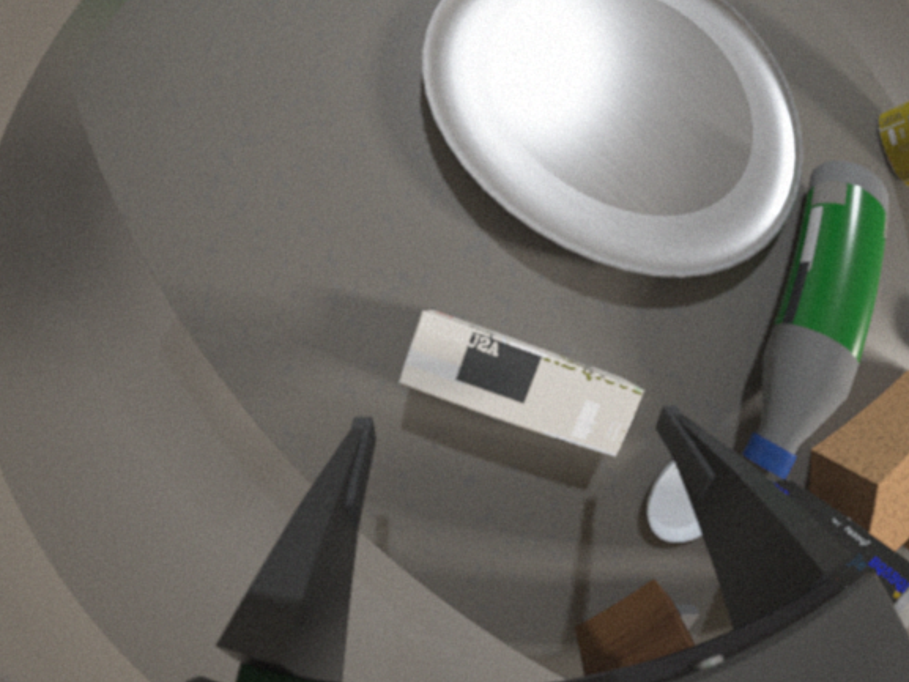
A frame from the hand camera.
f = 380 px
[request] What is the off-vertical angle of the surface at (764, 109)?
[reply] Approximately 76 degrees
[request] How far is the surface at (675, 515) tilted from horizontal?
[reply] Approximately 0 degrees
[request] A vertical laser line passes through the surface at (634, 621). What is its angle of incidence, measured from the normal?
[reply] Approximately 90 degrees
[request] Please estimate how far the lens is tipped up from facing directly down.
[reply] Approximately 8 degrees
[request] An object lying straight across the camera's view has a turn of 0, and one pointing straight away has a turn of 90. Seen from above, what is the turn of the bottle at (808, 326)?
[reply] Approximately 65 degrees
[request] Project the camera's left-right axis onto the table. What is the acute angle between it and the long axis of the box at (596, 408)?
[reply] Approximately 19 degrees
